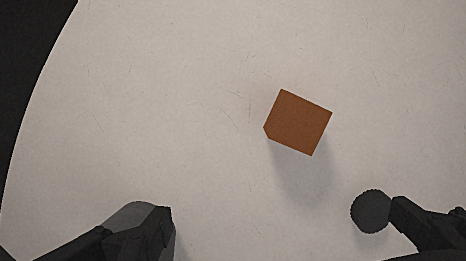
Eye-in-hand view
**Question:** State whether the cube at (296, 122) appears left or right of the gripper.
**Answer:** right

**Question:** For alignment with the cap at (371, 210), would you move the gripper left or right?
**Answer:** right

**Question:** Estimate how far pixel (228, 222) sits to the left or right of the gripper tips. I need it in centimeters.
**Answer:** left 3.4 centimeters

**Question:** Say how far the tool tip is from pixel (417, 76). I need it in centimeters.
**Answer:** about 21.1 centimeters

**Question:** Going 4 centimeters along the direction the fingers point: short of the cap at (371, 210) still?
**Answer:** yes

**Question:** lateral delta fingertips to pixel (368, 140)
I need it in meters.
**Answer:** right 0.101 meters

